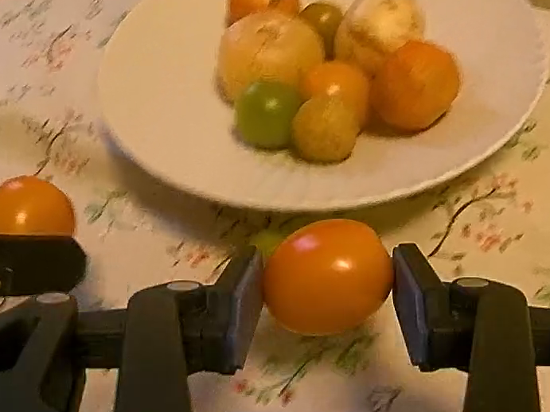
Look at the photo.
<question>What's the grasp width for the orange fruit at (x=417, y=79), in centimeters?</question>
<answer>Approximately 3.3cm.</answer>
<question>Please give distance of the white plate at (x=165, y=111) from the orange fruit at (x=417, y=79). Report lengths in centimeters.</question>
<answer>Looks like 11.4cm.</answer>
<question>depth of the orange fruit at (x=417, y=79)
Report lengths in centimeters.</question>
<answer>Roughly 23.3cm from the viewpoint.</answer>
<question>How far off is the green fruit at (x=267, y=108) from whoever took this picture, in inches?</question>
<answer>Looks like 9.6in.</answer>
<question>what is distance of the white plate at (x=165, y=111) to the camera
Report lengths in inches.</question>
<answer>10.3in.</answer>
